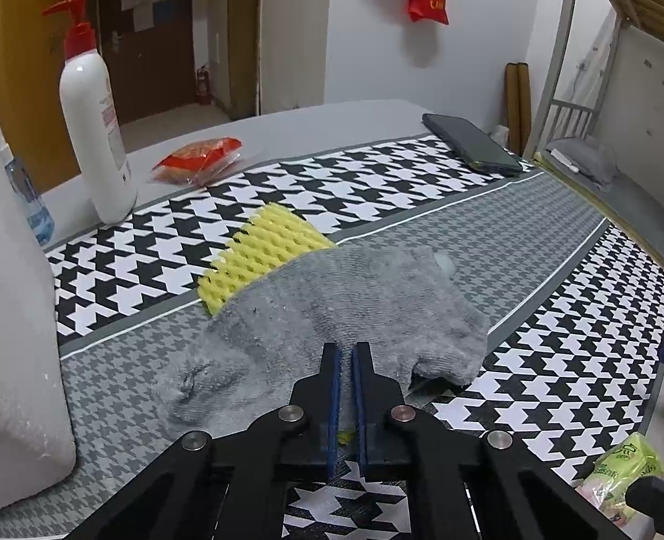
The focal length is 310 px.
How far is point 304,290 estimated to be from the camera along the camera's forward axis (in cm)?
13.5

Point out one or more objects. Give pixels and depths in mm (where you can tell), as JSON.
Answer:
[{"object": "pump bottle", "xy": [94, 131], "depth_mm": 162}, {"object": "red snack packet", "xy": [200, 159], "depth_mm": 247}, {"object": "yellow foam net", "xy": [261, 253]}, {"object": "small water bottle", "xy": [33, 202]}, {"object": "grey sock", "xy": [343, 309], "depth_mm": 130}, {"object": "phone", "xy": [472, 149], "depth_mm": 314}]

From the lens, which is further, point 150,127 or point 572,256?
point 150,127

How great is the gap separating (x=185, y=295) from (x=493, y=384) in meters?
0.177

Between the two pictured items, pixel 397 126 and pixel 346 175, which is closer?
pixel 346 175

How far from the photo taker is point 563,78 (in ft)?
4.416

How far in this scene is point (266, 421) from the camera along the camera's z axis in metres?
0.075

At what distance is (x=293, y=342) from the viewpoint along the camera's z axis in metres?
0.126

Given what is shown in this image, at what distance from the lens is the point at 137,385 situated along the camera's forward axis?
0.420ft

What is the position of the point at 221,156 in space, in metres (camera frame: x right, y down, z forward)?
(-0.099, -0.101, 0.256)

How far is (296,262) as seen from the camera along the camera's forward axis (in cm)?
14.0

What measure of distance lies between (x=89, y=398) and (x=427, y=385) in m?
0.176

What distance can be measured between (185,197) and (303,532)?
0.829ft

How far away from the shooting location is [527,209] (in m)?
0.256

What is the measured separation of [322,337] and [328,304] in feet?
0.045

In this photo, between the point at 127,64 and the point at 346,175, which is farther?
the point at 127,64

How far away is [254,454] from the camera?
62mm

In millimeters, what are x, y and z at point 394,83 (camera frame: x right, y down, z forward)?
(283, -868, 1253)
